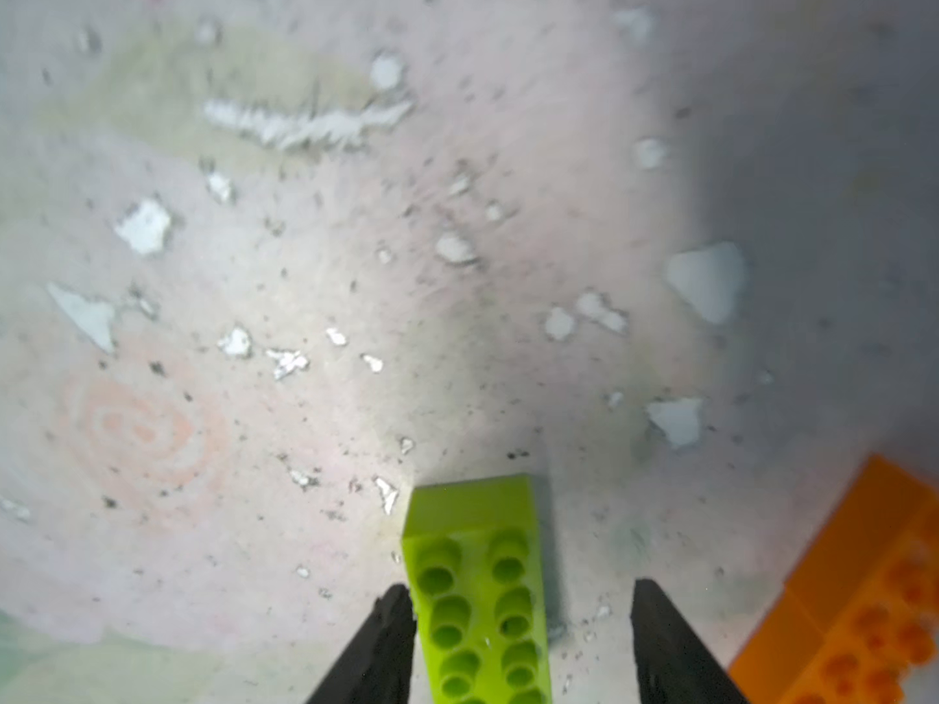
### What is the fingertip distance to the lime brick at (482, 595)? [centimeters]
About 0.8 centimeters straight-line.

